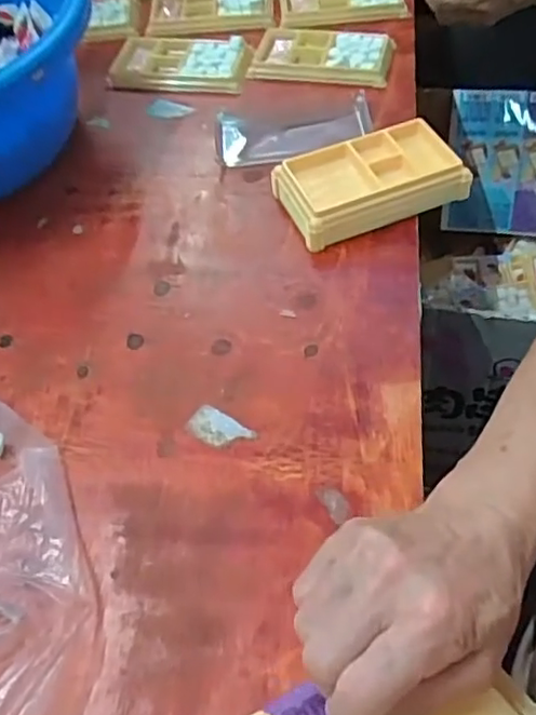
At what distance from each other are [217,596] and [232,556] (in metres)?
0.024

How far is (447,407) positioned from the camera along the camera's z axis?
741mm

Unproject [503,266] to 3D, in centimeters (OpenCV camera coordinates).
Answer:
(29.9, -11.6, 82.6)

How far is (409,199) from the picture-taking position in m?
0.516

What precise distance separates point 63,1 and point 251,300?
32.5 cm

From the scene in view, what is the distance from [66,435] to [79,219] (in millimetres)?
211

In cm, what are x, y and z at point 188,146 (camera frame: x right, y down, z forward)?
(-7.2, -19.4, 62.3)

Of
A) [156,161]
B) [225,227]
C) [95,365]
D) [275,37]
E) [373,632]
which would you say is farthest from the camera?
[275,37]

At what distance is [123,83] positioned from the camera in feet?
2.252

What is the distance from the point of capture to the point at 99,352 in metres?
0.473

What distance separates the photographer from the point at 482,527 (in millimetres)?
286

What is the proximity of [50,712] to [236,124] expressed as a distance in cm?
49.6

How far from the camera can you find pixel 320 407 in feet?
1.394

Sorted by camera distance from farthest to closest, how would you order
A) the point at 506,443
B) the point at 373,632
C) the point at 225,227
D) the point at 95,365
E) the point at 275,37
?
the point at 275,37, the point at 225,227, the point at 95,365, the point at 506,443, the point at 373,632

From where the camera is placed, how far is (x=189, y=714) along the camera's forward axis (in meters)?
0.322

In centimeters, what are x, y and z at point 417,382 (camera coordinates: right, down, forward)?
(9.9, 1.7, 43.0)

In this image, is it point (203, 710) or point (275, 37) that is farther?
point (275, 37)

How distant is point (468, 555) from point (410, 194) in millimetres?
326

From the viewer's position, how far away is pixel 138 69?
689mm

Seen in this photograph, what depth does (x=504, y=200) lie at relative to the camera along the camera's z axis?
85.5cm

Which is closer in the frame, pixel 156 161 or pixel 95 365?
pixel 95 365

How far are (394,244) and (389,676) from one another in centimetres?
35.2

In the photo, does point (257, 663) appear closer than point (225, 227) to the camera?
Yes
